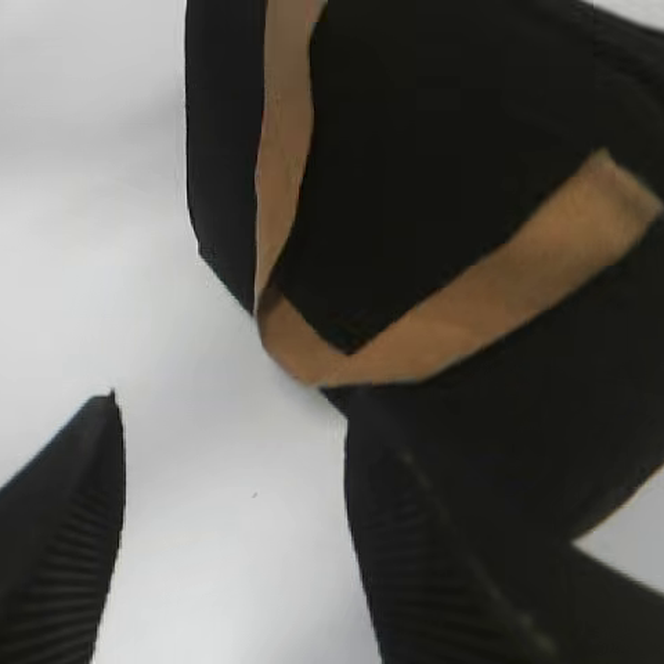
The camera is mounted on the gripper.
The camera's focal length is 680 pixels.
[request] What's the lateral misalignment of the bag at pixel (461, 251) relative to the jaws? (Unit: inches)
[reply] right 3.1
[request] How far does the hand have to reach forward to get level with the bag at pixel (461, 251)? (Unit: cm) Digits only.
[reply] 11.5
